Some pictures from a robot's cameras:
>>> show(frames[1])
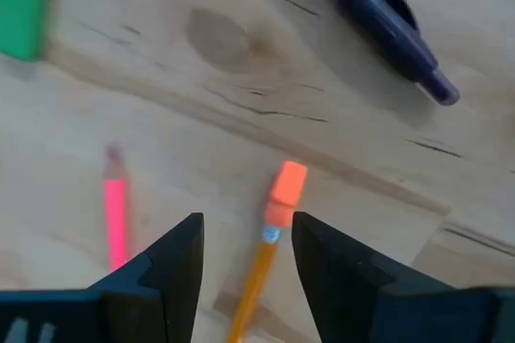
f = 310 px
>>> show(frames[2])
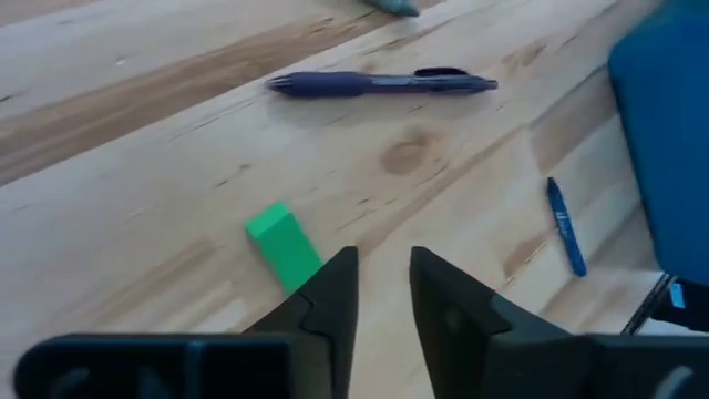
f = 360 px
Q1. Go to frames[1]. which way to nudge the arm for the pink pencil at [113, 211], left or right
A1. From what I can see, left.

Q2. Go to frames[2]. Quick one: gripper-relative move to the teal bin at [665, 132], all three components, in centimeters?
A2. To get to the teal bin at [665, 132]: 23.7 centimeters to the right, 1.1 centimeters up and 19.2 centimeters forward.

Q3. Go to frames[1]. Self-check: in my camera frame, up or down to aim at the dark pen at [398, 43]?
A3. It has to go up to point at the dark pen at [398, 43].

